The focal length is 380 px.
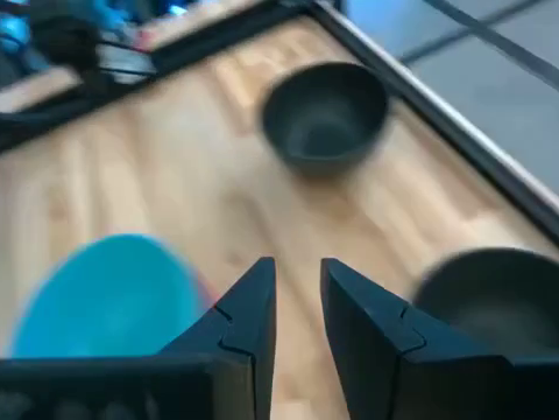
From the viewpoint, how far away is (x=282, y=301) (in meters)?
0.380

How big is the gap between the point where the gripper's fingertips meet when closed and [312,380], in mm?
263

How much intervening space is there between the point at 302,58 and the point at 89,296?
455 millimetres

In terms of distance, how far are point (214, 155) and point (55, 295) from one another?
0.271 m

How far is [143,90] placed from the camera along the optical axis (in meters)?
0.616

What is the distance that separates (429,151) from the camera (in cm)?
44.7

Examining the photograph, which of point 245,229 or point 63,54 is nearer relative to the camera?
point 245,229

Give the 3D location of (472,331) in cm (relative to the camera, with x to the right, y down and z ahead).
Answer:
(16.0, 10.1, 31.8)

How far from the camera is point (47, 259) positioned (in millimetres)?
463

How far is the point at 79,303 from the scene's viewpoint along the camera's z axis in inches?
12.03

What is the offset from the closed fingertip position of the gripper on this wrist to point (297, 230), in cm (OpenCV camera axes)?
(1.2, 0.5, 31.2)

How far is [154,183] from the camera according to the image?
498 mm

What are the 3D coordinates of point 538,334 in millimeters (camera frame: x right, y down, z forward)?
(205, 98, 304)

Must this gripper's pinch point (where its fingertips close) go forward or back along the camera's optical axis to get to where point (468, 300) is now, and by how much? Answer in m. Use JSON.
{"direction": "forward", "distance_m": 0.206}

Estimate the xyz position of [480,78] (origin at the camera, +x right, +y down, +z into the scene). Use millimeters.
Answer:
(857, -560, 1626)

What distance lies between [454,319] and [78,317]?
31.0 centimetres

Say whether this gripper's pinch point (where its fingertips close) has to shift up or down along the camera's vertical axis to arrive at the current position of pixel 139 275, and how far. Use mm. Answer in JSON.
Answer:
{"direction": "down", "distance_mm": 35}

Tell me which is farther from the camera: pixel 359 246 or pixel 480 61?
pixel 480 61

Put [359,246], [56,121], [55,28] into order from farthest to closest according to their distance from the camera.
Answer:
[56,121], [55,28], [359,246]

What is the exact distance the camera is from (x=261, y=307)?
0.241 feet

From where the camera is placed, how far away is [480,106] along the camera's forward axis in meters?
1.541

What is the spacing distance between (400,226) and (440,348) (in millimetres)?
354

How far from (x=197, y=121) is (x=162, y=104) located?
8.2 cm

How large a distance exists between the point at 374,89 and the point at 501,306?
0.828ft

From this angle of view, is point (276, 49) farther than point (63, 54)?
Yes

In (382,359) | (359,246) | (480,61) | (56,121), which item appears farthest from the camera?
(480,61)

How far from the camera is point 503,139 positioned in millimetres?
1429
